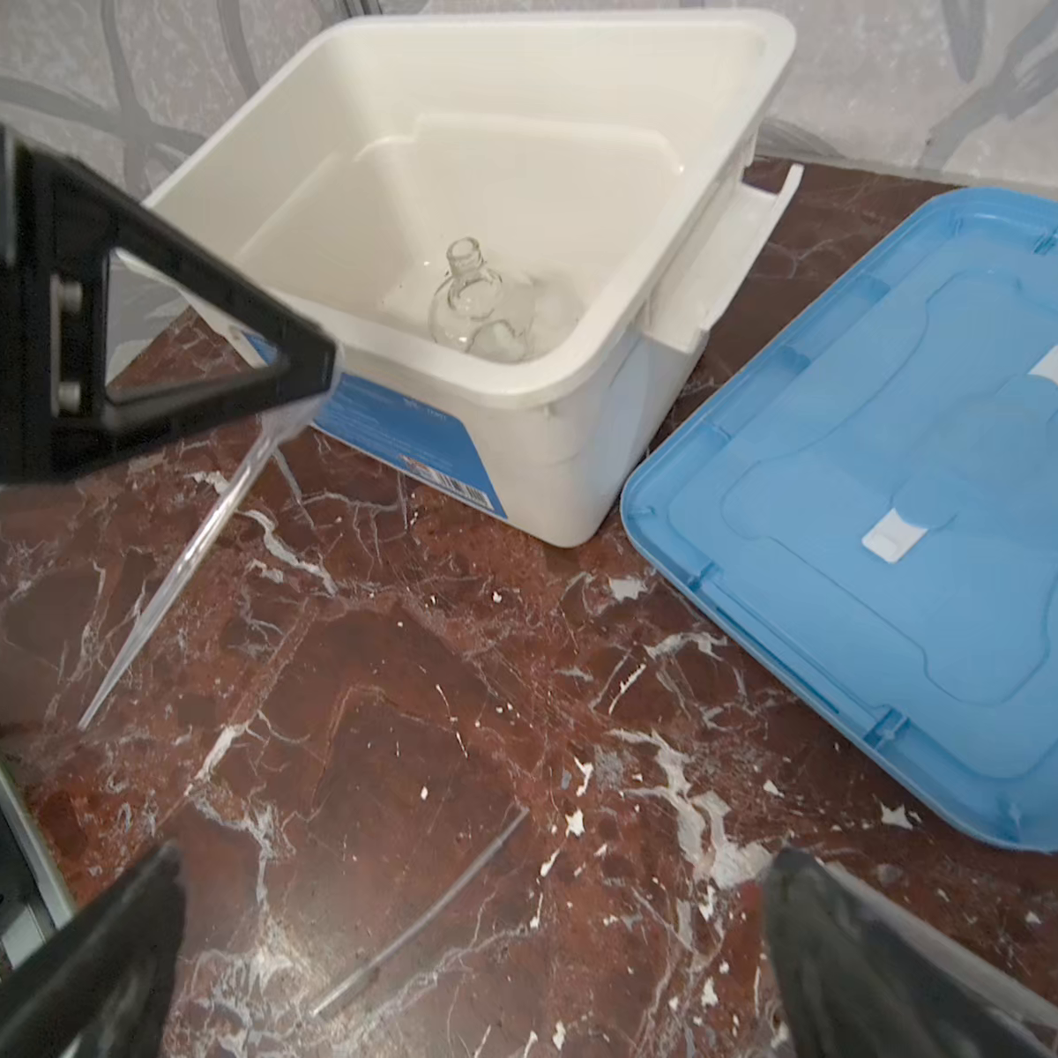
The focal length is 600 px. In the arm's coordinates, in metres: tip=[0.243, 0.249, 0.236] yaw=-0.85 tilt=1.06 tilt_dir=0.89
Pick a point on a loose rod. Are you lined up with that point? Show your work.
Loose rod: at (420, 924)
Spot straight below the gripper: (601, 912)
Gap right in the image ≈ -0.091 m
Gap up in the image ≈ -0.003 m
Image right, in the arm's axes = (cos(yaw), sin(yaw)) = (cos(-0.85), sin(-0.85)) = (0.660, -0.751)
Image up, in the arm's axes = (-sin(yaw), cos(yaw)) = (0.751, 0.660)
Move = gap right × image right + gap up × image up = -0.091 × (0.660, -0.751) + (-0.003) × (0.751, 0.660) = (-0.062, 0.066) m
New position = tip + move = (0.243, 0.249) + (-0.062, 0.066) = (0.181, 0.315) m
Distance to move = √((-0.062)² + 0.066²) = 0.091 m
Lined up (within 0.02 m)? 0.091 ≥ 0.02, so no
